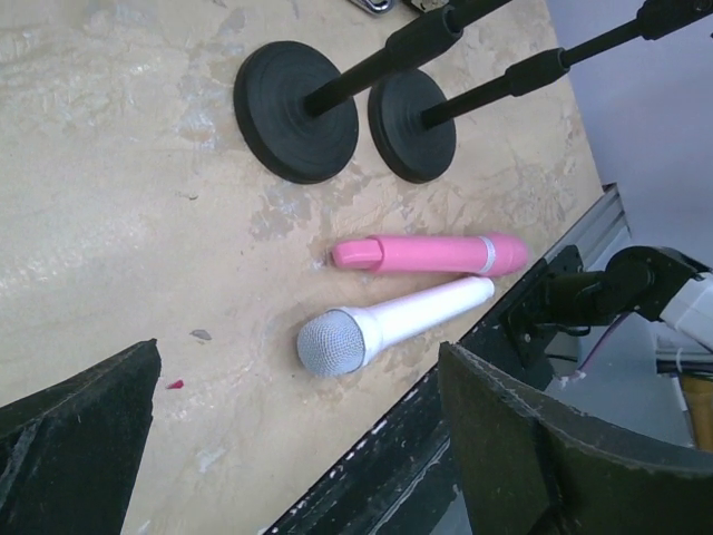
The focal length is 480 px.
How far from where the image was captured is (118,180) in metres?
0.279

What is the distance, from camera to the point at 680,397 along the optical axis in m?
0.860

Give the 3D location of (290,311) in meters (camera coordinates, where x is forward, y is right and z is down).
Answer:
(0.352, -0.050, 0.033)

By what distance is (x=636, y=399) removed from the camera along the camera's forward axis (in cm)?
74.2

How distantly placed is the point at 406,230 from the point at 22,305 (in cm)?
30.9

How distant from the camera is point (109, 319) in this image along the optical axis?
0.877ft

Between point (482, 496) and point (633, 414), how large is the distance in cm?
74.6

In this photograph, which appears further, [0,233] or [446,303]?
[446,303]

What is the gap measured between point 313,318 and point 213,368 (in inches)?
3.50

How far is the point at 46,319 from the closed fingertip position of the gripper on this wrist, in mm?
179

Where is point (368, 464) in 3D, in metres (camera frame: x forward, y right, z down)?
(0.383, 0.009, 0.158)

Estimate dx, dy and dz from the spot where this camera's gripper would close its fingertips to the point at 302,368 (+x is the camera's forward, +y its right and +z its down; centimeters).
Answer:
(20.7, -2.2, 4.9)

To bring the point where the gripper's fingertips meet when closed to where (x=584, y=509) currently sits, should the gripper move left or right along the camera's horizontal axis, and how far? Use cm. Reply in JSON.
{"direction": "right", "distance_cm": 5.0}

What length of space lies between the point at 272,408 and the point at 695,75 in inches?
27.15

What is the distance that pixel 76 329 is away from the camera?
25.5 cm

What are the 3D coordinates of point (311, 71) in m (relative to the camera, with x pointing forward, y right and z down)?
(0.371, -0.036, -0.152)

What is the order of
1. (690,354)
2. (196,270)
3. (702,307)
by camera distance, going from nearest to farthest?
(196,270), (702,307), (690,354)

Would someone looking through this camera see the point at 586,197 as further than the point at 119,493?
Yes

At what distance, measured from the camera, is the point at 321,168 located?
36.9 centimetres

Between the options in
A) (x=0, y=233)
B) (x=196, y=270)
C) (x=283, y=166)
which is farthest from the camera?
(x=283, y=166)

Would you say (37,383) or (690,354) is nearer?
(37,383)

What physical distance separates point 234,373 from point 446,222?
270 millimetres

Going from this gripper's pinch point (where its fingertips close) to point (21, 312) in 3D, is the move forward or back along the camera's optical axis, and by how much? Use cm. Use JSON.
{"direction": "forward", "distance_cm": 9.1}

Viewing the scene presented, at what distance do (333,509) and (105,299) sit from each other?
22.6cm

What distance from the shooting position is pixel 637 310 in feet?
1.629

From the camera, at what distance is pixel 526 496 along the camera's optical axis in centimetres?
8.5

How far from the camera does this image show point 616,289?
503 mm
